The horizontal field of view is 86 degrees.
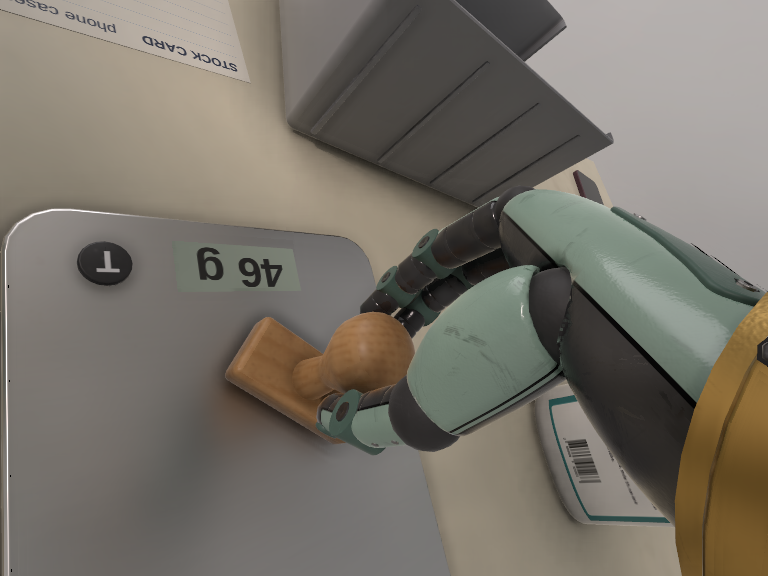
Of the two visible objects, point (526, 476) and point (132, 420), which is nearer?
point (132, 420)

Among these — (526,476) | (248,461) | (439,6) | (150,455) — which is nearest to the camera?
(150,455)

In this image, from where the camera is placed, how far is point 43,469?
129mm

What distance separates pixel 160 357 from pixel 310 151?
0.177 m

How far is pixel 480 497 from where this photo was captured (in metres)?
0.270

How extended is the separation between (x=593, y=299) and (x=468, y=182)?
31.5 centimetres

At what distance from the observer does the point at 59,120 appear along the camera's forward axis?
187mm

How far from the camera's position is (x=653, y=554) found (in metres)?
0.387

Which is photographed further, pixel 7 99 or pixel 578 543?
pixel 578 543

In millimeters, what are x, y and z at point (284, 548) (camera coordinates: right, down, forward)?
(-40, 104, 166)

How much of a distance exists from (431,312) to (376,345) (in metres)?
0.038

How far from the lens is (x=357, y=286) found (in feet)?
0.797

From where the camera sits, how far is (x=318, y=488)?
0.184 metres

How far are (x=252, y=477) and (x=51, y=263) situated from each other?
110mm

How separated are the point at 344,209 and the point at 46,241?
170mm

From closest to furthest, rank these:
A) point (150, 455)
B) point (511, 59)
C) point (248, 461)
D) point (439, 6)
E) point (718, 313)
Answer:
point (718, 313)
point (150, 455)
point (248, 461)
point (439, 6)
point (511, 59)

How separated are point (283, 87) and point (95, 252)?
0.189 m

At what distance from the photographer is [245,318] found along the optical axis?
19.1 centimetres

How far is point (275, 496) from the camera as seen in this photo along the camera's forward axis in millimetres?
171

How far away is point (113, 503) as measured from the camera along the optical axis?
0.449 ft

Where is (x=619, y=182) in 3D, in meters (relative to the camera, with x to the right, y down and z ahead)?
(0.537, -0.240, 0.942)

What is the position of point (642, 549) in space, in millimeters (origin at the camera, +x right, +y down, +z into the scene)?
(236, 239, 378)

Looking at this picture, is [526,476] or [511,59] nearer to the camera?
[511,59]
